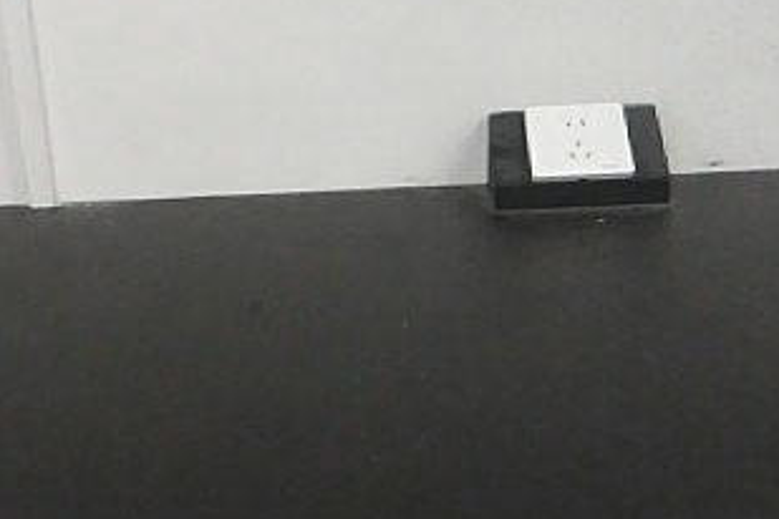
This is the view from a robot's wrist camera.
I need the width of the white wall socket at (573,139). Give it in centimeters. Roughly is fine. Write numbers in words.
Nine centimetres
What's the distance from my viewpoint to the white wall socket at (573,139)? Give it in centimeters. Roughly is fine. Write numbers in words.
One hundred ten centimetres
